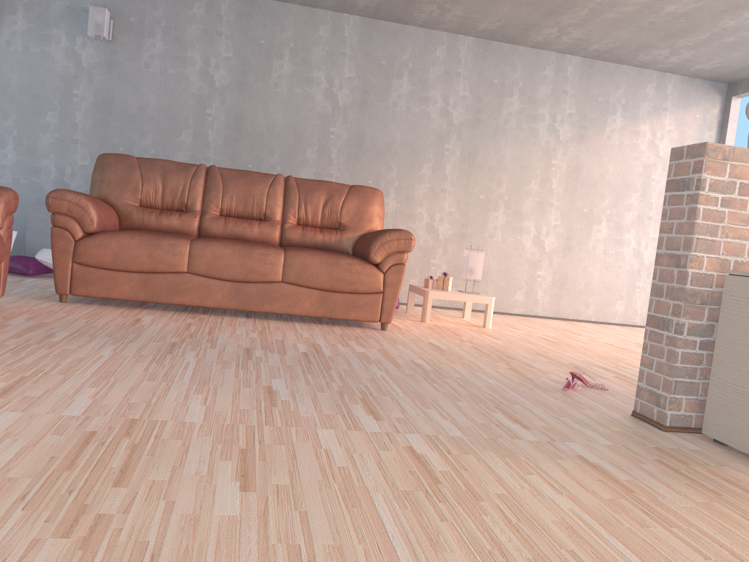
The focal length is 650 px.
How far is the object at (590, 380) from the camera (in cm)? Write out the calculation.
Endpoints: (571, 371), (606, 390)
Physical size ≈ 19.0 cm
Apparent size = √((606 - 571)² + (390 - 371)²) = 40 px
Distance from the camera = focal length × physical size / apparent size = 650 × 19.0 / 40 = 308.8 cm
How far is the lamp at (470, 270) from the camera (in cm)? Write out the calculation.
Endpoints: (472, 247), (466, 291)
Physical size ≈ 34.9 cm
Apparent size = √((472 - 466)² + (291 - 247)²) = 44 px
Distance from the camera = focal length × physical size / apparent size = 650 × 34.9 / 44 = 515.6 cm
